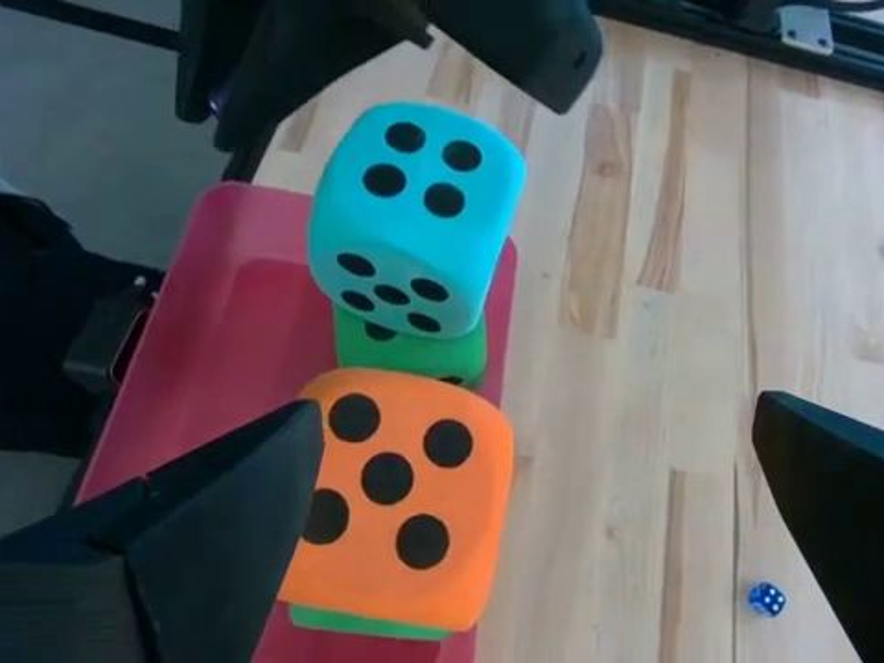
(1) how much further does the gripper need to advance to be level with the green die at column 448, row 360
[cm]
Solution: ~18.5 cm
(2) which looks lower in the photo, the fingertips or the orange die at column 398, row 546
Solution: the orange die at column 398, row 546
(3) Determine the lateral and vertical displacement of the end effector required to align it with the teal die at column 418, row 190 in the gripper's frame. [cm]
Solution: left: 4.2 cm, then up: 2.3 cm
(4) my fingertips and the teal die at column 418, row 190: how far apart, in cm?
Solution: ~16.0 cm
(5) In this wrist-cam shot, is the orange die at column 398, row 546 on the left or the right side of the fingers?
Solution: left
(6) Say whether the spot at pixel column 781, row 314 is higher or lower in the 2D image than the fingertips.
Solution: higher
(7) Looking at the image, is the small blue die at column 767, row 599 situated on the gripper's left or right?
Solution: right
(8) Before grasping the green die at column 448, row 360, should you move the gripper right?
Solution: no
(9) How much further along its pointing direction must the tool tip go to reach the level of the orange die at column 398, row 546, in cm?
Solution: ~5.6 cm
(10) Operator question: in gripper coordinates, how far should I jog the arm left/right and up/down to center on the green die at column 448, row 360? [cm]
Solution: left: 3.5 cm, then down: 6.7 cm
